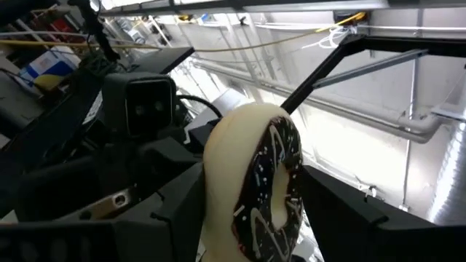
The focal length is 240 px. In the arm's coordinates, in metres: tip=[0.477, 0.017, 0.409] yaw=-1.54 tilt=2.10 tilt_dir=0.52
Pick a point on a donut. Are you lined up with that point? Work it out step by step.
Donut: at (255, 183)
Spot straight below the gripper: (210, 234)
Offset right in the image: about 0.002 m
Offset up in the image: about -0.013 m (measured parallel to the ground, though from here the point appears above the landing spot)
Image right, in the arm's axes = (cos(yaw), sin(yaw)) = (cos(-1.54), sin(-1.54)) = (0.031, -1.000)
Image up, in the arm's axes = (-sin(yaw), cos(yaw)) = (1.000, 0.031)
Move = offset right * image right + offset up * image up = 0.002 * (0.031, -1.000) + (-0.013) * (1.000, 0.031) = (-0.013, -0.002) m
Target = tip + move = (0.477, 0.017) + (-0.013, -0.002) = (0.464, 0.015) m
Length of the move = sqrt((-0.013)^2 + (-0.002)^2) = 0.013 m
Lined up (within 0.02 m)? 0.013 < 0.02, so yes
